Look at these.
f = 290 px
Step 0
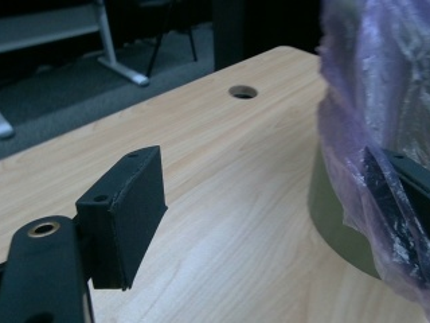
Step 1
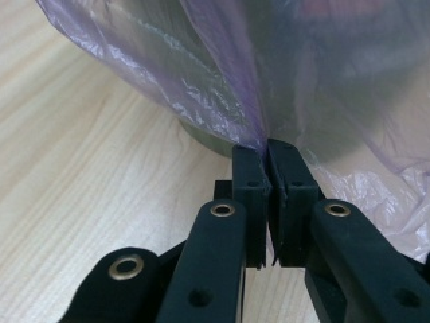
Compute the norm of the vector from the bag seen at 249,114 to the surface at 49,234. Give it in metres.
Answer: They're about 0.13 m apart.
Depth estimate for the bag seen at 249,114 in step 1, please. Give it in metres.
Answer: Estimated at 0.11 m.
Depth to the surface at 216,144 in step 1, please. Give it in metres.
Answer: 0.18 m or so.
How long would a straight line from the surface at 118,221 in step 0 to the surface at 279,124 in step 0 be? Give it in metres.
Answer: Somewhere around 0.37 m.
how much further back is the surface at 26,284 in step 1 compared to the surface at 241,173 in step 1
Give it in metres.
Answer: Around 0.06 m deeper.
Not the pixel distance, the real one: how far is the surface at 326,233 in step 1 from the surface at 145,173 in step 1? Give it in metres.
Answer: That's roughly 0.13 m.
